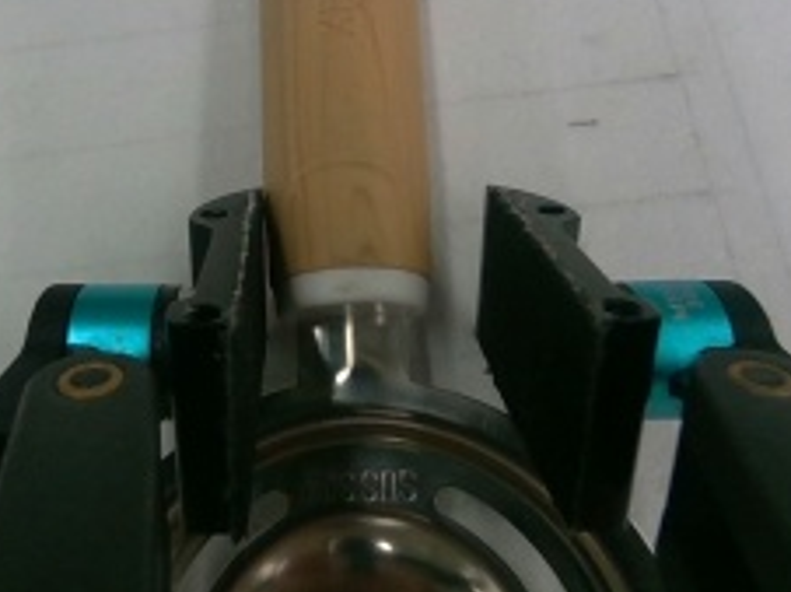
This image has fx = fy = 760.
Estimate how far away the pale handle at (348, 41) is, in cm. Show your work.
Real span ~ 2.2 cm
Edge pixels: (262, 46), (416, 38)
Span in the image = sqrt((416 - 262)**2 + (46 - 38)**2) = 154 px
Distance from the camera = focal length * real span / span in the image = 760 * 2.2 / 154 = 10.9 cm
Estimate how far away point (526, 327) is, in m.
0.079
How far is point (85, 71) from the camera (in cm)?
12.4
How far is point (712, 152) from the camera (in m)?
0.114
